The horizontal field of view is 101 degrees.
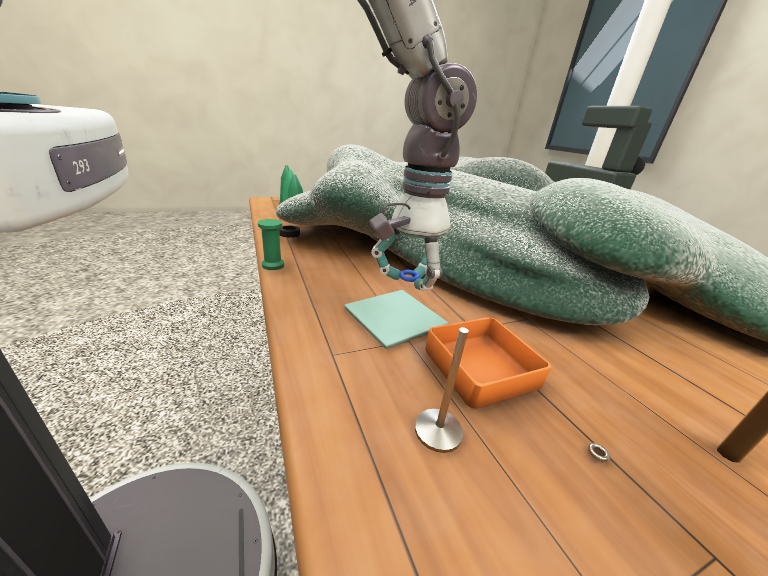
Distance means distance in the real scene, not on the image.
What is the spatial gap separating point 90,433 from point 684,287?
175.5 cm

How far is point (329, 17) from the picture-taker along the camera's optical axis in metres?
3.169

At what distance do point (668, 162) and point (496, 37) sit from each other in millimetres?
2466

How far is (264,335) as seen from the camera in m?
1.701

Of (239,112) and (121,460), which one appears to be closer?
(121,460)

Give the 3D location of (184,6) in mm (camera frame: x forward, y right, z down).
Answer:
(2758, -1740, -2455)

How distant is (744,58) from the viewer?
241.6cm

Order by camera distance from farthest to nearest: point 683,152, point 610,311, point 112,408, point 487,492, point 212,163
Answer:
1. point 212,163
2. point 683,152
3. point 112,408
4. point 610,311
5. point 487,492

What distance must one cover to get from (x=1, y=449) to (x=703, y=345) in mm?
1073

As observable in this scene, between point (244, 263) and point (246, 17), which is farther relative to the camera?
point (246, 17)

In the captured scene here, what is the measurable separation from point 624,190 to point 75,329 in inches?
90.66

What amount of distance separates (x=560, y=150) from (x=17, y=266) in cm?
506.2

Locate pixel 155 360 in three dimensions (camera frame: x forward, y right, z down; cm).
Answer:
(146.7, -105.9, 33.6)

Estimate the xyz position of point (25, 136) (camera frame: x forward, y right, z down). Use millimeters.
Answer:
(232, -263, -111)

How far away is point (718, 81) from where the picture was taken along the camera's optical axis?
2559 millimetres

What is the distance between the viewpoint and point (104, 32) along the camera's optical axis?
2.654 m

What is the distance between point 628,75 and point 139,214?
452.1 centimetres

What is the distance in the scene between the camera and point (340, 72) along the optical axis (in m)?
3.422

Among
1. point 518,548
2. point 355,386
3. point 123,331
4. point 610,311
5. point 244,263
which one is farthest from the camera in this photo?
point 244,263

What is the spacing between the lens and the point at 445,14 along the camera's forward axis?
3.542m

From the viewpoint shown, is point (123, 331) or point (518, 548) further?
point (123, 331)

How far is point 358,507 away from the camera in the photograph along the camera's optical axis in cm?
27.1

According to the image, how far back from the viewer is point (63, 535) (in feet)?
1.690
